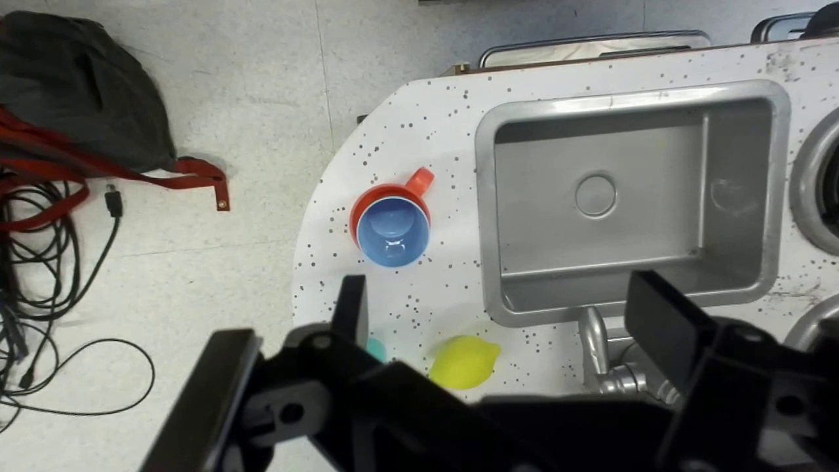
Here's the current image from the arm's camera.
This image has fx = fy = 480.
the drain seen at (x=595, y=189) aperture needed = 1.5 inches
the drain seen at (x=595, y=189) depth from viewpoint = 17.5 inches
